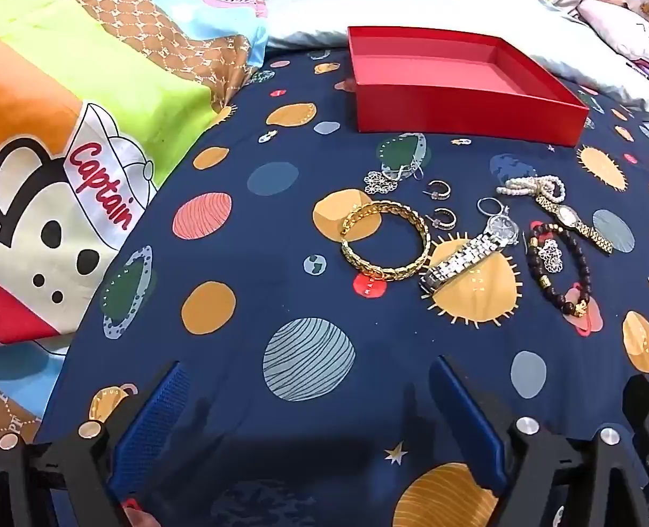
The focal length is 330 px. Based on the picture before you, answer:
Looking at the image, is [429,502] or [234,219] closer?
[429,502]

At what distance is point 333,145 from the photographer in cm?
26.9

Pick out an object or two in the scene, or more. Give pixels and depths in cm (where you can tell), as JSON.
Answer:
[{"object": "dark bead bracelet", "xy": [558, 268]}, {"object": "pale pillow", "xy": [413, 0], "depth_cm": 57.3}, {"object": "navy planet-print bedsheet", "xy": [252, 325], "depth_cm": 17.4}, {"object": "colourful cartoon-monkey quilt", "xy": [12, 160]}, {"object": "empty red box", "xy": [466, 117], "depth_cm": 25.2}, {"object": "gold chain bracelet", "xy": [384, 240]}]

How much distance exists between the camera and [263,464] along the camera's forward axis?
12.9cm

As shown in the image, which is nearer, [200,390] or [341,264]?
[200,390]

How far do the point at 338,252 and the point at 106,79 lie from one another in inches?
9.91

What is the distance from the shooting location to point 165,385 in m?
0.09

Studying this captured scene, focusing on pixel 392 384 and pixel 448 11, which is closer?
pixel 392 384

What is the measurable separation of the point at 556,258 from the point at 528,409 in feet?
0.35

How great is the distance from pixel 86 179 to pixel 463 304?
0.929 ft

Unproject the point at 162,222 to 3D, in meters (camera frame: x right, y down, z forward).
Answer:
(-0.125, -0.033, 0.232)

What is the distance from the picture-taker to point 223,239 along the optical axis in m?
0.21

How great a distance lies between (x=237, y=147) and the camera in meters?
0.28

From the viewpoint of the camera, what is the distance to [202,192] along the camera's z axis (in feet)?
0.81

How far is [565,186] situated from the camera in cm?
22.5

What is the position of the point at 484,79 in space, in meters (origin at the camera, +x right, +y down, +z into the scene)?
(0.216, -0.243, 0.351)

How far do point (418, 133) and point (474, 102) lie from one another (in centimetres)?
6.0

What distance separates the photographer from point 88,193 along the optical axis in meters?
0.21
